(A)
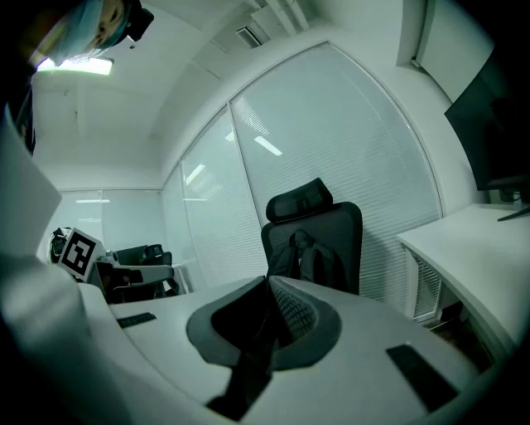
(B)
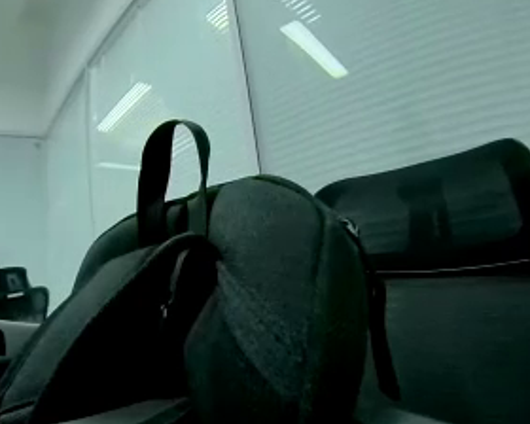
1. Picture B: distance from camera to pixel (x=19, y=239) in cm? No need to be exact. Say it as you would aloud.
Two hundred five centimetres
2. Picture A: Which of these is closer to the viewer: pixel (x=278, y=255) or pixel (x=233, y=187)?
Pixel (x=278, y=255)
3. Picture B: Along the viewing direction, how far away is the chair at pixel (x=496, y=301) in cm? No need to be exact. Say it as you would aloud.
Twenty-nine centimetres
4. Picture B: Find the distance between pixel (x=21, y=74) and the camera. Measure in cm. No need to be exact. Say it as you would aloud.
Two hundred fifteen centimetres
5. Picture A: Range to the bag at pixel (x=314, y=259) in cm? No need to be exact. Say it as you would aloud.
Forty-three centimetres
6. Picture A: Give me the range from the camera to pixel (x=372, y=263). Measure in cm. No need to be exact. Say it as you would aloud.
Fifty-six centimetres
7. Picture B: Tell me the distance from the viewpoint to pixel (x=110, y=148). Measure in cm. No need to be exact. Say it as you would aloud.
One hundred thirty-six centimetres
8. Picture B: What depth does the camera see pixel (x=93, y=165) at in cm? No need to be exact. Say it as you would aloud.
One hundred fifty centimetres
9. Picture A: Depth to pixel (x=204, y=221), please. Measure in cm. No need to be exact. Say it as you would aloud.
One hundred forty-one centimetres
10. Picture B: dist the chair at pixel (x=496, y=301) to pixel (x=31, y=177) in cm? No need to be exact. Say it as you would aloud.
Three hundred sixteen centimetres
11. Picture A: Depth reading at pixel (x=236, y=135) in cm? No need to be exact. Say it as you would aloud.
One hundred seven centimetres
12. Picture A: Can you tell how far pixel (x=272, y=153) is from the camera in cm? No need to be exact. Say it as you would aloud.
Eighty-nine centimetres
